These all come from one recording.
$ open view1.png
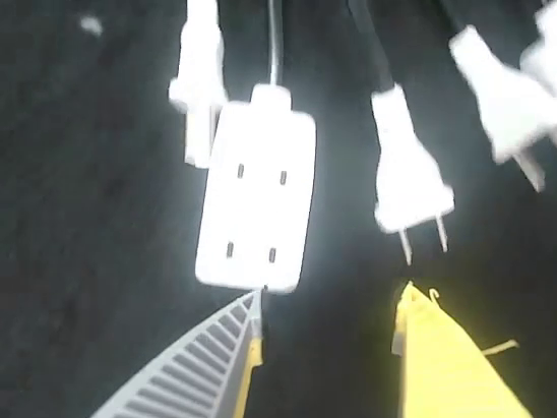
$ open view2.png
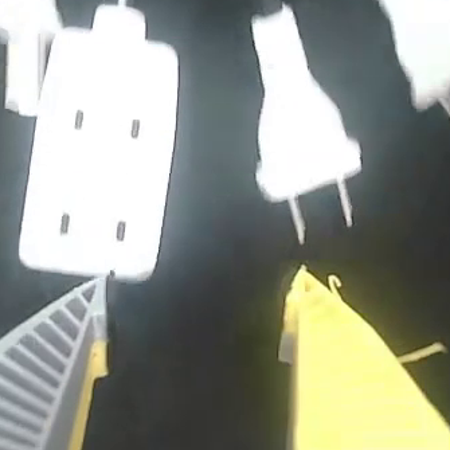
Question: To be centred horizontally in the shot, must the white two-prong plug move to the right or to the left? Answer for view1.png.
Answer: Left.

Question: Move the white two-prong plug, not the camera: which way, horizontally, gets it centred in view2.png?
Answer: Left.

